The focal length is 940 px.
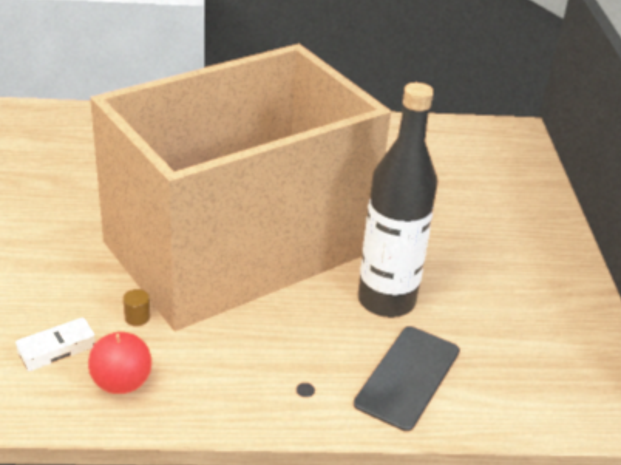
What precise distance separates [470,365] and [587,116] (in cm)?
46.5

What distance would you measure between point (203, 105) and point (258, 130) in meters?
0.107

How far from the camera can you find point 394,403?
1.043 metres

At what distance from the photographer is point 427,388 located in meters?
1.065

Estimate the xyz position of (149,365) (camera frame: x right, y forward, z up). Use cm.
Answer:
(-17.6, 102.5, -14.5)

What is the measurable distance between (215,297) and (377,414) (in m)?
0.246

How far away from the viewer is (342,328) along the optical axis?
1146 mm

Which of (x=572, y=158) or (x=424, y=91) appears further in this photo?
(x=572, y=158)

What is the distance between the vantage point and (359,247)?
4.079 feet

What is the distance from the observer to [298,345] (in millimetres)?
1118

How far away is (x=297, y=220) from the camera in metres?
1.140

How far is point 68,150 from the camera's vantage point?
1.413 m

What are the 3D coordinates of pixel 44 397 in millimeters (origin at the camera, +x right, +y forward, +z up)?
(-292, 1028, -181)

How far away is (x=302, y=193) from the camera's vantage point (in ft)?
3.672

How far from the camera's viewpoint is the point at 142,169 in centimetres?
104.1

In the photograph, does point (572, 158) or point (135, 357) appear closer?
point (135, 357)

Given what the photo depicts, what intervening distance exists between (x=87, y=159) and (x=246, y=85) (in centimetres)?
31.3

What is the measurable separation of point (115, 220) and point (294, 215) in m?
0.231

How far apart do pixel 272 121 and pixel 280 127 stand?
0.063ft

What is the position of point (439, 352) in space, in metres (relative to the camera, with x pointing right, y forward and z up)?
(0.153, 1.111, -0.143)
